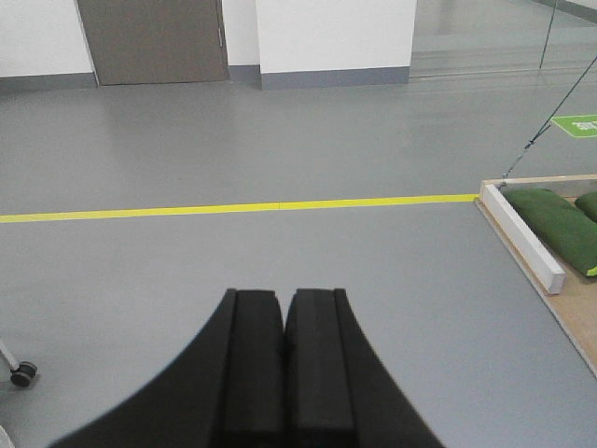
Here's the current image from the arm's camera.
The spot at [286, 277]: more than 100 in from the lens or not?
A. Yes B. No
B
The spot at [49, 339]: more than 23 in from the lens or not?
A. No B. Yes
B
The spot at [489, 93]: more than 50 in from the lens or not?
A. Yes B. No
A
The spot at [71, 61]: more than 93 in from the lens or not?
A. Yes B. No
A
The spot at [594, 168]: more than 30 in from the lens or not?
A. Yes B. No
A
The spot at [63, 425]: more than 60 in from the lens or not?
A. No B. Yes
A
